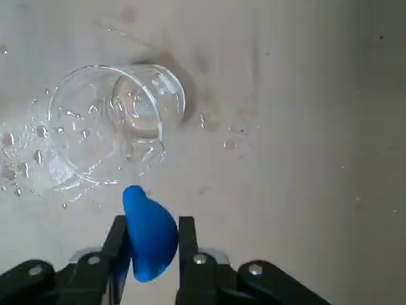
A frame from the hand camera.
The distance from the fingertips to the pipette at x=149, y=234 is 0.020 m.
